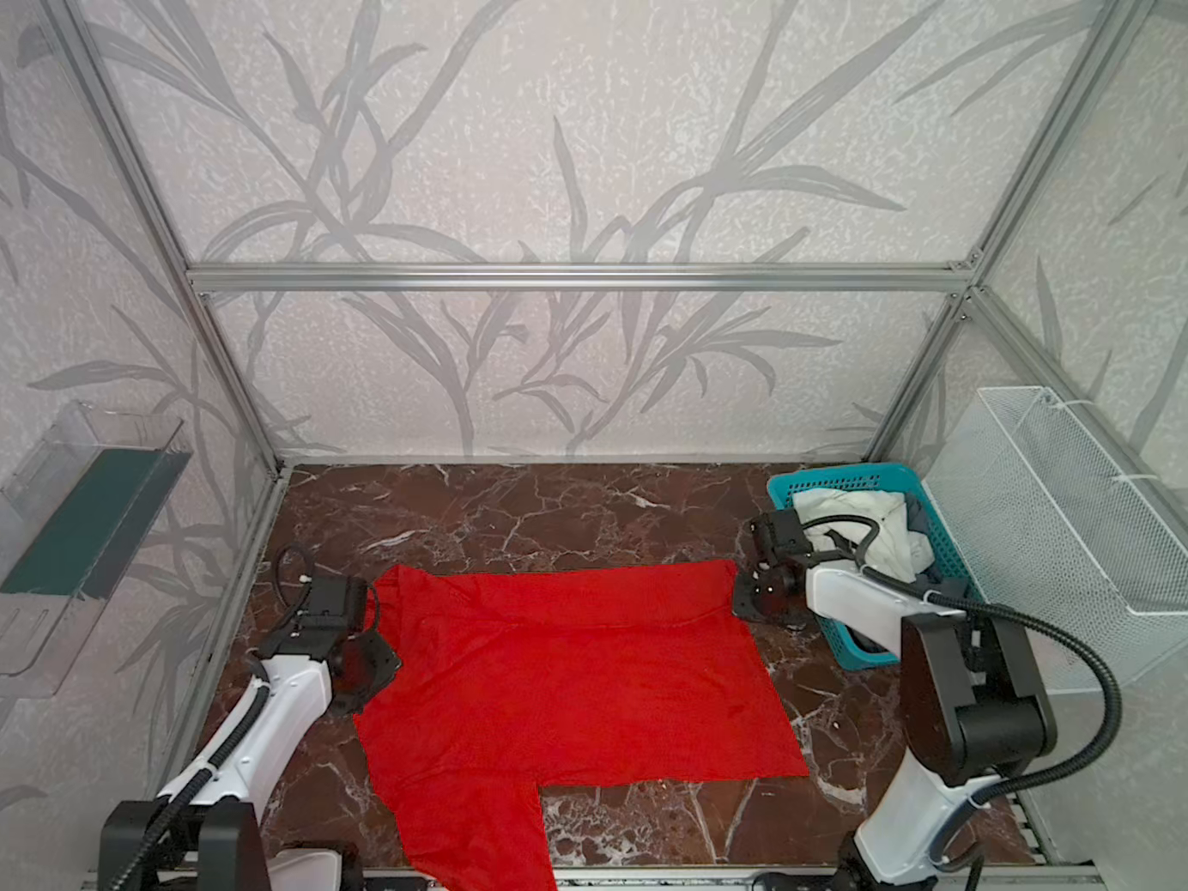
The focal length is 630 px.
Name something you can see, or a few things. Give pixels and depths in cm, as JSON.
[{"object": "aluminium frame", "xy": [199, 279], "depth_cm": 96.4}]
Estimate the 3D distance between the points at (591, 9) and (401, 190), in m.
0.332
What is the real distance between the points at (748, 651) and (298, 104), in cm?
98.5
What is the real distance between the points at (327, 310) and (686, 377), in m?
0.630
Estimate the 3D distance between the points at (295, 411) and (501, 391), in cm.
39.3
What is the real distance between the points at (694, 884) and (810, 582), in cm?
40.7
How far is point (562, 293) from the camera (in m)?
1.019
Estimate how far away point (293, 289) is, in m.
1.012
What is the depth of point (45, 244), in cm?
72.7
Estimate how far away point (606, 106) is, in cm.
81.9
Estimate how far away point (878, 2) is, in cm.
74.2
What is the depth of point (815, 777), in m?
0.856
